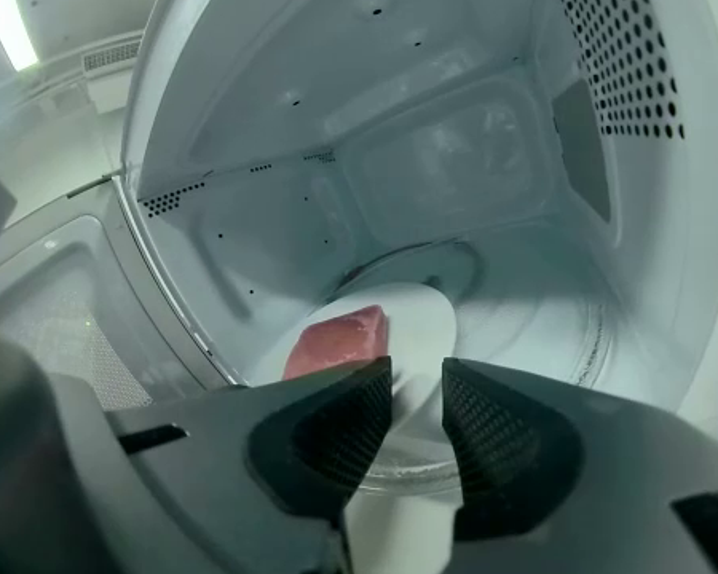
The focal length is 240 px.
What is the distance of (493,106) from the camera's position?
0.583ft

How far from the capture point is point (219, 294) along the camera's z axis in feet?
0.702

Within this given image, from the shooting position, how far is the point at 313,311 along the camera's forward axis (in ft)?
0.903

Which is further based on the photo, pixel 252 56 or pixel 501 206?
pixel 501 206

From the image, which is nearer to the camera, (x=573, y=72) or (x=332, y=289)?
(x=573, y=72)

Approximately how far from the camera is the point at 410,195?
29.6cm

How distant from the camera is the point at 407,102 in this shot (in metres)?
0.212

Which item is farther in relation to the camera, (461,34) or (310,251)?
(310,251)

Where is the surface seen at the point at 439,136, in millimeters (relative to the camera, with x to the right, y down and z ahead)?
(88, -174, 231)

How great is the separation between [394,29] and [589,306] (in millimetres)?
204

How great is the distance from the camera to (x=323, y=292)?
301 millimetres

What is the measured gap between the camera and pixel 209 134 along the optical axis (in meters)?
0.129

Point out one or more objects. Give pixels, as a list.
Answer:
- round white plate [423,308]

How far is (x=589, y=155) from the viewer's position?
0.248ft

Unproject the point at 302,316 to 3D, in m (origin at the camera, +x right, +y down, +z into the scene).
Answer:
(-0.063, 0.033, 0.276)

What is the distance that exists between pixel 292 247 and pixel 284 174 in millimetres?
89

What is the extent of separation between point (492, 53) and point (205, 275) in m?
0.316

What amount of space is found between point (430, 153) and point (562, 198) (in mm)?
162
